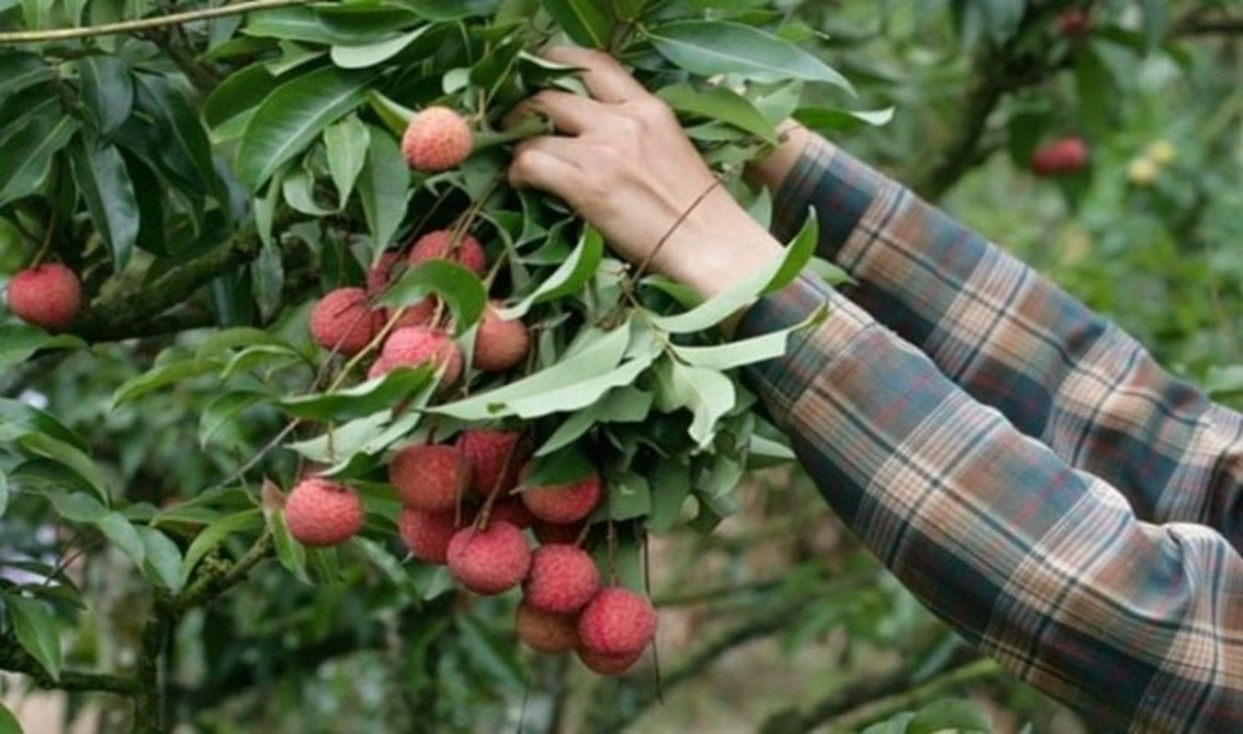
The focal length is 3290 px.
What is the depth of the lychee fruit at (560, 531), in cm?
133.5
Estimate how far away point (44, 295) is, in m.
1.481
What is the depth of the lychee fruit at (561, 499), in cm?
130.6
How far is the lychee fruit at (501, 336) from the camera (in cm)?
130.4
